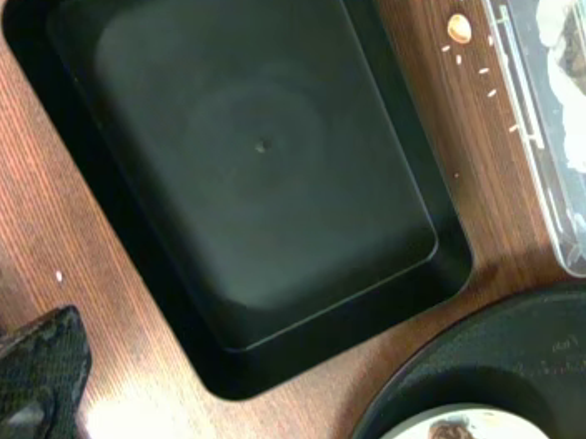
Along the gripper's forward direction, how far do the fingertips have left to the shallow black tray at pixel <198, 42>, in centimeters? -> Roughly 25.1 centimeters.
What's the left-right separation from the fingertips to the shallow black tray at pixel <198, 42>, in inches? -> 3.7 inches to the left.
